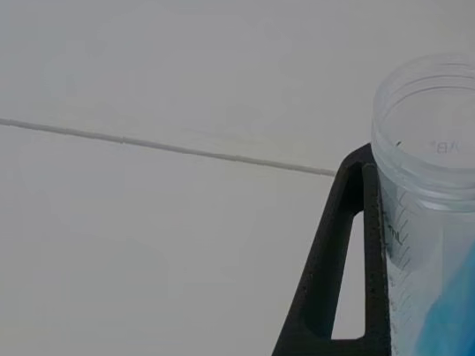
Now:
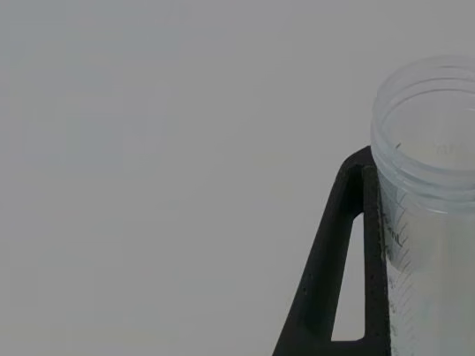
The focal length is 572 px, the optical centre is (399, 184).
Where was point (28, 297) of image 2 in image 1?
out of view
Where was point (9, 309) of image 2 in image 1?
out of view
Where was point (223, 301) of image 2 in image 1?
out of view
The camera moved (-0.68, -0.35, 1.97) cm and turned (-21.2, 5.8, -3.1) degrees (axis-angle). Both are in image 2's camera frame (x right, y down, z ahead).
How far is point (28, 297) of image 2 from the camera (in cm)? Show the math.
In image 1: out of view, so can't triangulate
Depth ≈ 30.0 cm
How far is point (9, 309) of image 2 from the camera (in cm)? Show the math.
In image 1: out of view, so can't triangulate
Depth ≈ 29.7 cm
